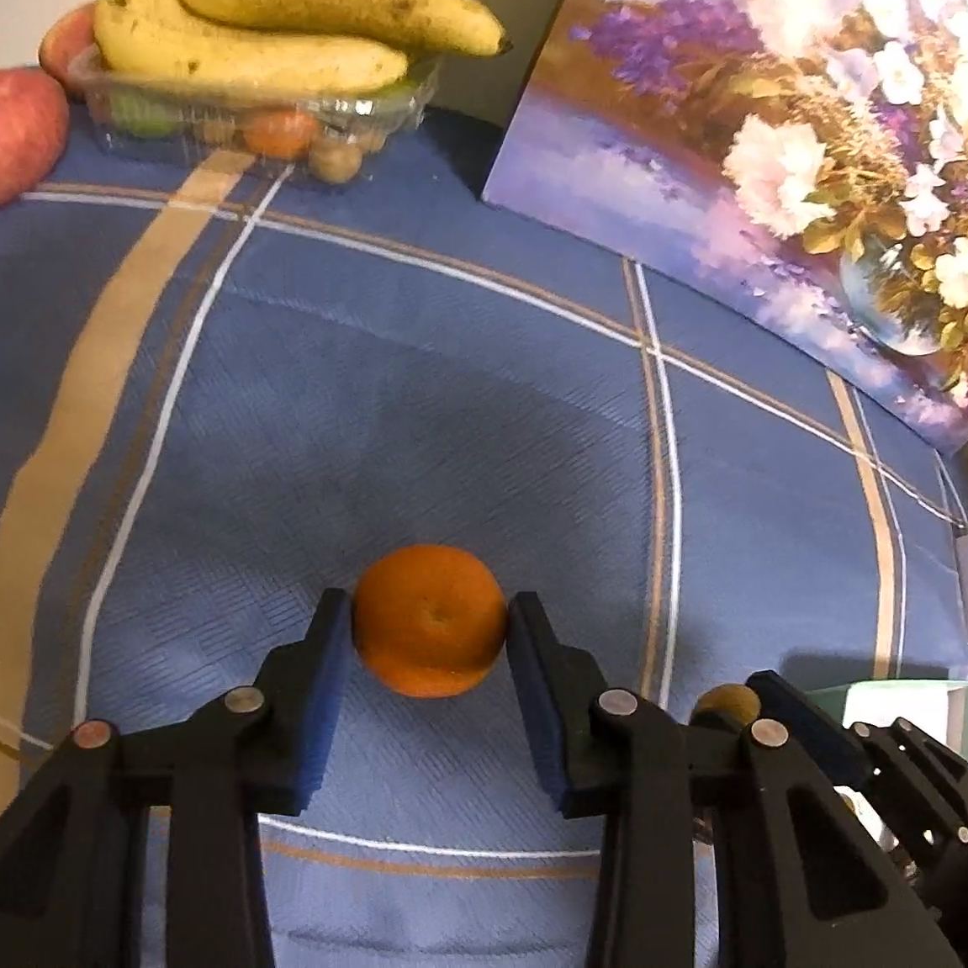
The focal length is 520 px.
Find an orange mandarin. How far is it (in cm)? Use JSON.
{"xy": [429, 620], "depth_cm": 11.1}
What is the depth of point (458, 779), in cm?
14.1
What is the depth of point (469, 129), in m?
0.282
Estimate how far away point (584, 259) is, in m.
0.251
